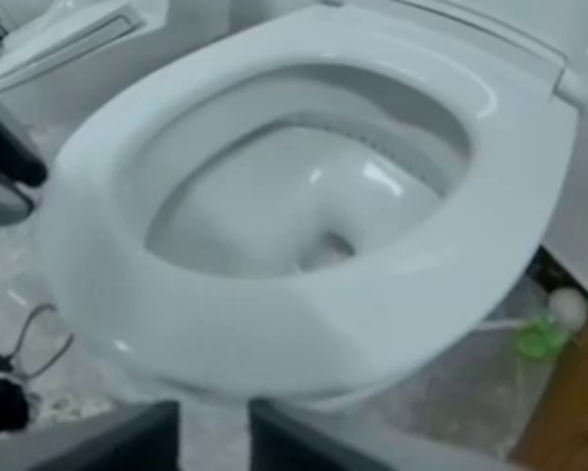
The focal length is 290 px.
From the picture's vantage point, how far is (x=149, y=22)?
61.8cm

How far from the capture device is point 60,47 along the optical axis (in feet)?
1.486

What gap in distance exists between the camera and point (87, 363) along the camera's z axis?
1.491ft

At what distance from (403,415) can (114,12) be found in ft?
3.531

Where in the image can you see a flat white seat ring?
[511,190]

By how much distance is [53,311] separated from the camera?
0.501 metres

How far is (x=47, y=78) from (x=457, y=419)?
1139 millimetres

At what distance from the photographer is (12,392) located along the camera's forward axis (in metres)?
0.280

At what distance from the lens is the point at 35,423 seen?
0.289 metres

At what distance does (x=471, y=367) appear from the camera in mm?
552

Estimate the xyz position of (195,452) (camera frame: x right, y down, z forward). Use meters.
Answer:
(-0.156, 0.392, 0.418)

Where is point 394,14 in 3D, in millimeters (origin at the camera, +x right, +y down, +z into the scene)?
(153, -301, 361)

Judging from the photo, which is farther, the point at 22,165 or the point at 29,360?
the point at 29,360

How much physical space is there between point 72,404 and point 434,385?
670mm

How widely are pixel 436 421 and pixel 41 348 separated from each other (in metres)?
0.833

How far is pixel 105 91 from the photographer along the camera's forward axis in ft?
2.009
